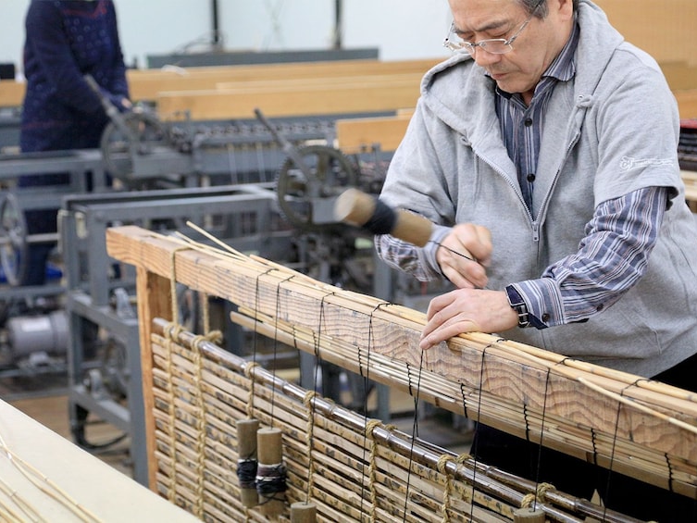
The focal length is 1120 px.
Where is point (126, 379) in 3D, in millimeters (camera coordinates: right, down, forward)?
(-781, 413, 3921)

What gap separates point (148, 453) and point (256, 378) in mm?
612

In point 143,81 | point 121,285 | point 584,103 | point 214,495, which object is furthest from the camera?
point 143,81

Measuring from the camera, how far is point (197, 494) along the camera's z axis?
2268 mm

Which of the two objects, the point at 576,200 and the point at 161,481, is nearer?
the point at 576,200

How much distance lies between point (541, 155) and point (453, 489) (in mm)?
529

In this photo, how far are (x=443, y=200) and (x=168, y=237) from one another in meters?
0.72

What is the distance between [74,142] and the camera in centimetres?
542

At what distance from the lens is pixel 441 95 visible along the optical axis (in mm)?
1851

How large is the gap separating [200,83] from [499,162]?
5.64 metres

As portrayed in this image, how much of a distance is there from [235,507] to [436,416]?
7.60 feet

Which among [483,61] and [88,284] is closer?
[483,61]

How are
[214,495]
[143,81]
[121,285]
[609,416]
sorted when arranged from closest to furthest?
[609,416] → [214,495] → [121,285] → [143,81]

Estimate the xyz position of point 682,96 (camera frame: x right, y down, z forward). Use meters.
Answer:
(1.20, -0.59, 4.00)

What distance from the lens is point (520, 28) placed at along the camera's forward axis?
1644 mm

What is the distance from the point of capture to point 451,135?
6.05ft

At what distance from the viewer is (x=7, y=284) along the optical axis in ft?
17.9

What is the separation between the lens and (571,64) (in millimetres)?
1703

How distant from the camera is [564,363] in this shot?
141 cm

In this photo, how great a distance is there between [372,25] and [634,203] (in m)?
8.36

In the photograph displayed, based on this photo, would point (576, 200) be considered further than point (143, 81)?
No

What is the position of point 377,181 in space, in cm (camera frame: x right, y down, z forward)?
(10, -29, 402)

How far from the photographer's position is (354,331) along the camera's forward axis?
172 centimetres
